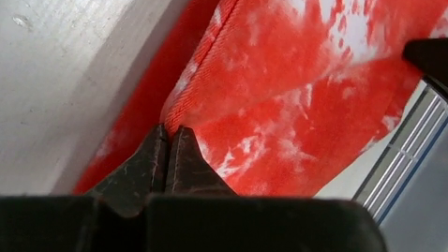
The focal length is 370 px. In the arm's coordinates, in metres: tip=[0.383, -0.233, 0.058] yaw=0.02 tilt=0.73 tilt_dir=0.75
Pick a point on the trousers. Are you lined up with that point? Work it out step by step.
Trousers: pixel (317, 35)
Spot straight below the gripper: (142, 108)
Error right in the image ≈ 0.103 m
Error up in the image ≈ 0.023 m
Image right, in the arm's axes = (cos(yaw), sin(yaw)) = (cos(0.02), sin(0.02)) = (1.000, 0.020)
Image up, in the arm's axes = (-sin(yaw), cos(yaw)) = (-0.020, 1.000)
Move = error right × image right + error up × image up = 0.103 × (1.000, 0.020) + 0.023 × (-0.020, 1.000) = (0.103, 0.025) m
New position = tip + move = (0.383, -0.233) + (0.103, 0.025) = (0.486, -0.208) m
Distance to move = √(0.103² + 0.025²) = 0.106 m
Lined up (within 0.02 m)? 0.106 ≥ 0.02, so no
